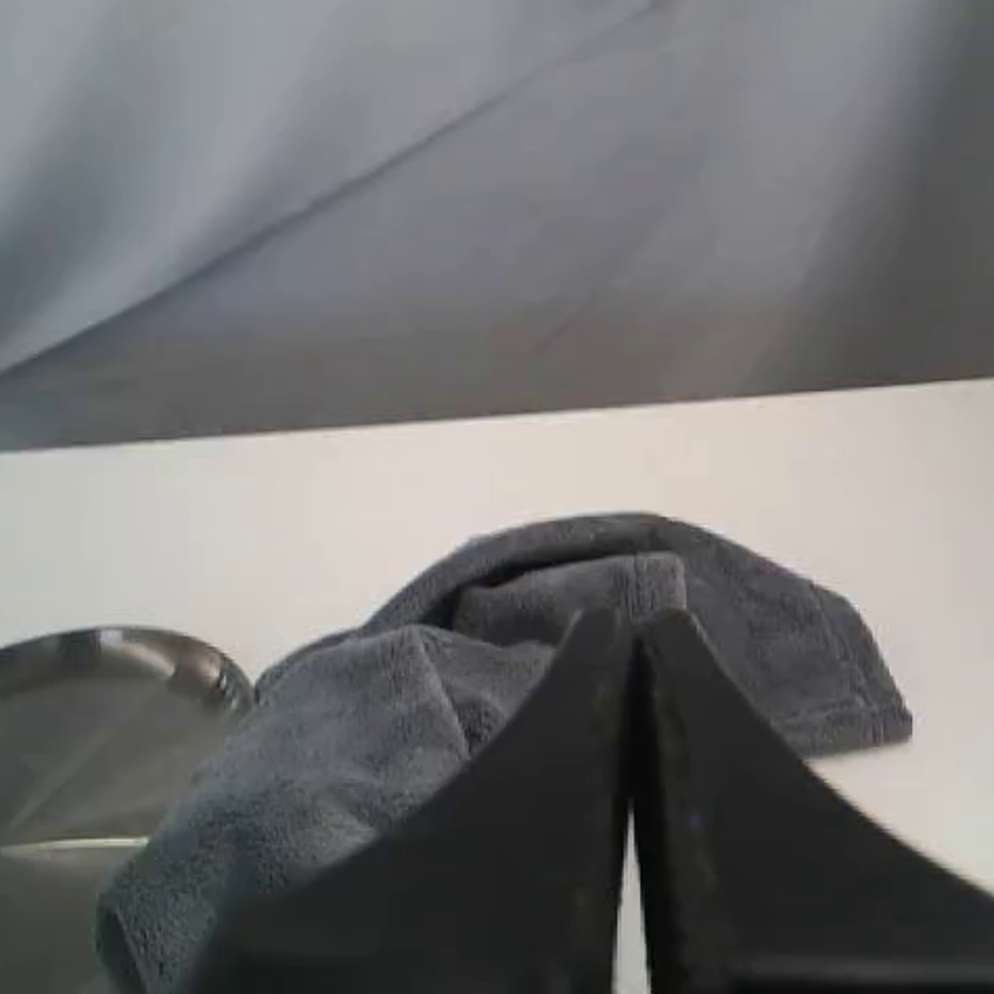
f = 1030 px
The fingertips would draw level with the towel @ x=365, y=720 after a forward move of 9 inches.
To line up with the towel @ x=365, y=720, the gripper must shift left.
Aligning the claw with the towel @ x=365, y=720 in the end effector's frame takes 4 inches left and 6 inches down.
